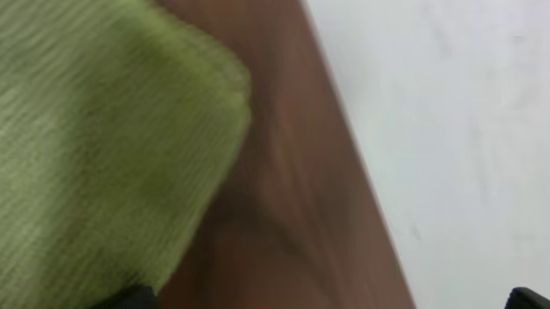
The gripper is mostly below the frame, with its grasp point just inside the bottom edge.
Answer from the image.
Checking alignment with the lime-green cloth at (x=99, y=93): does the arm go left or right? Answer in JSON.
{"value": "left"}
What forward advance puts the fingertips level with the lime-green cloth at (x=99, y=93)? Give it in m. Answer in JSON.
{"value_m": 0.041}
Please report the up or down distance, in the wrist camera image, between the gripper's pointing line and the lime-green cloth at (x=99, y=93). Give it in m. Answer in JSON. Use signs: + is up.
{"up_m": 0.044}
